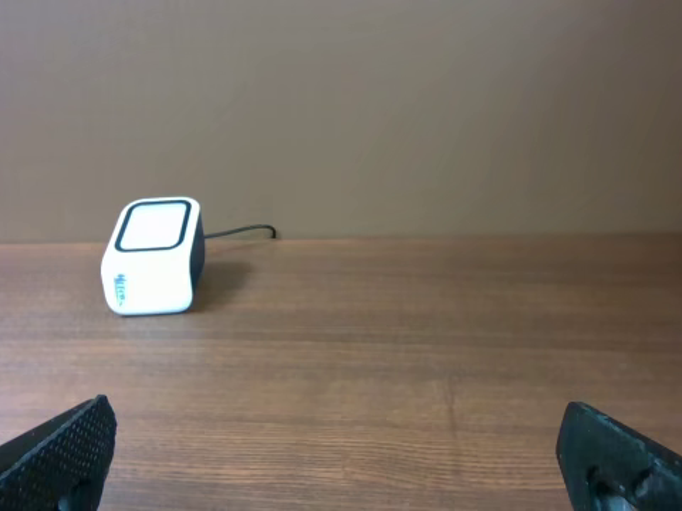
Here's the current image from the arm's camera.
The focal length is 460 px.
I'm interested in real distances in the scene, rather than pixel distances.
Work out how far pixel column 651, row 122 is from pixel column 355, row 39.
36.8 cm

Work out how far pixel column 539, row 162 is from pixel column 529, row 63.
12.1 cm

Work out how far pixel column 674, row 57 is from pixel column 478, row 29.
22.6 cm

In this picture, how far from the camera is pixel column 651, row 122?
55.2 cm

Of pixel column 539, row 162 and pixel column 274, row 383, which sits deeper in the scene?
Pixel column 539, row 162

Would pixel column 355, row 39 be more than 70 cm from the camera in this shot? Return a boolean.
False

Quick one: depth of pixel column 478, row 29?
51.3 cm

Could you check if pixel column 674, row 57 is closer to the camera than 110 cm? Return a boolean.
True

